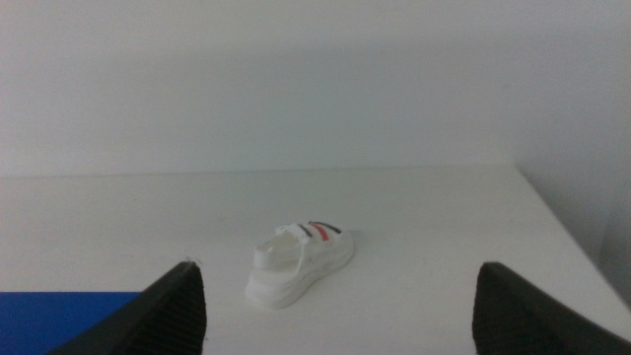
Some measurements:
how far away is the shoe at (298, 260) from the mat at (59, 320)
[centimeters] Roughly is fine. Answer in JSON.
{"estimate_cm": 21}
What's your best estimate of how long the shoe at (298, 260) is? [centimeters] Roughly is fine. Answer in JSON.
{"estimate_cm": 11}
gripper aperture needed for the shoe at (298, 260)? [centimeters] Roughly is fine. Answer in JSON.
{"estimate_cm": 6}
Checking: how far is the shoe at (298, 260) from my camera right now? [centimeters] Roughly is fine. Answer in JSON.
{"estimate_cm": 42}
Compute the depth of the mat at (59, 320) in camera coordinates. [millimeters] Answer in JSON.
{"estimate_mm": 384}
